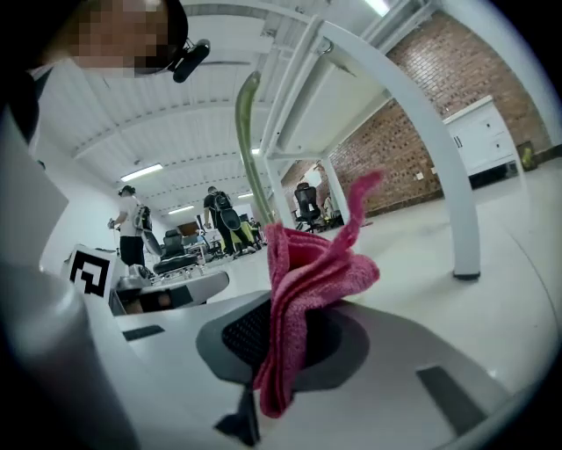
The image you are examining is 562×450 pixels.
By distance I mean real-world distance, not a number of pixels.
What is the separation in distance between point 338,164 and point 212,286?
3.210 meters

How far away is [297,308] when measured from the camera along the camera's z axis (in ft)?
0.233

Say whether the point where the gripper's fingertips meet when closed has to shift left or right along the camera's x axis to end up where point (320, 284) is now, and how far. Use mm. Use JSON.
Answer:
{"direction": "right", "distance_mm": 29}

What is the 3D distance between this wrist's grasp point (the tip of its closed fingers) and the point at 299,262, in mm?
34

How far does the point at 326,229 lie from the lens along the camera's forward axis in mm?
2924

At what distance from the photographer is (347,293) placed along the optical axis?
6.8 cm

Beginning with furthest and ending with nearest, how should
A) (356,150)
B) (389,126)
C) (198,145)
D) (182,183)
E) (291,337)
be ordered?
(182,183) > (198,145) > (356,150) > (389,126) > (291,337)

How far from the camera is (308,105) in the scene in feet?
1.359

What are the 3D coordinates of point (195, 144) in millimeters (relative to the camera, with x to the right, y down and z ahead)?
(-2194, -1998, 2615)

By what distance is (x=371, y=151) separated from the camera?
1934mm

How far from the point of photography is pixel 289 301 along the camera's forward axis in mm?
73

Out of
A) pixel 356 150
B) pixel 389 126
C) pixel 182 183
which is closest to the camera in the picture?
pixel 389 126

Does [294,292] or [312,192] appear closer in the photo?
[294,292]

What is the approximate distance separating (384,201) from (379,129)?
125.8 centimetres

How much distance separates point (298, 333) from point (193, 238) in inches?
244.70

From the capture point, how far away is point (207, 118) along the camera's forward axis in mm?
2075

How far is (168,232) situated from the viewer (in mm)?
2822

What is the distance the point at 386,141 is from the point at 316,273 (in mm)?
2677

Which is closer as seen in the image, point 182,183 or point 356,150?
point 356,150

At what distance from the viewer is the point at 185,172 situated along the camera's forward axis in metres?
3.422

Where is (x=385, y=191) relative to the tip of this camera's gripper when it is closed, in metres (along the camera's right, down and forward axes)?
(1.757, -0.646, 1.829)

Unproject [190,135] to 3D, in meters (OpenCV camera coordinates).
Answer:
(-2.125, -2.045, 2.310)

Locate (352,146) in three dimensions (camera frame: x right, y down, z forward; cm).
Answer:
(136.2, -157.4, 223.7)

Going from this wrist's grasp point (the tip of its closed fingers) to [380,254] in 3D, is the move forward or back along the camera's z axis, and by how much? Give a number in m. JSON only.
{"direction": "forward", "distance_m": 0.328}

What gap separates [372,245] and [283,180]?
5.117m

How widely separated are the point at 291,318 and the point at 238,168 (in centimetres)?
502.5

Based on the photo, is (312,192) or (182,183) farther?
(182,183)
